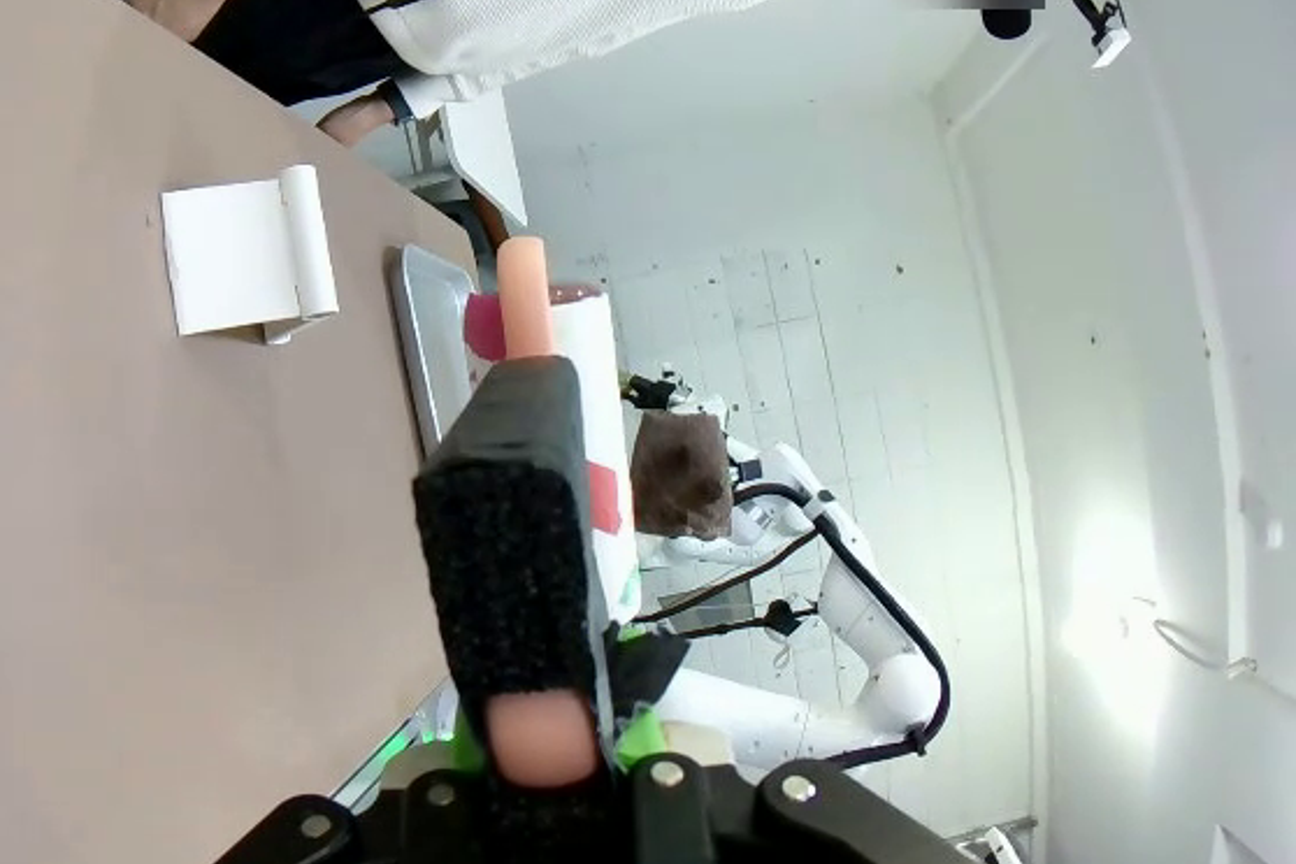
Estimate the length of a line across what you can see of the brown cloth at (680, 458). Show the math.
Actual span ≈ 14.3 cm
Edge pixels: (680, 416), (680, 535)
Span in pixels = 535 - 416 = 119 px
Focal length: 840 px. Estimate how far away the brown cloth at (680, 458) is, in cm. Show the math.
Depth = focal length · actual span / span in pixels = 840 · 14.3 / 119 = 100.9 cm
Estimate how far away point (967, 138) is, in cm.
340.4
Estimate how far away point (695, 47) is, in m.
3.235
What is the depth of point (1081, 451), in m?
2.952
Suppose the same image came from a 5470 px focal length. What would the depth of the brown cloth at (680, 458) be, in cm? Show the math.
Depth = focal length · actual span / span in pixels = 5470 · 14.3 / 119 = 657.3 cm
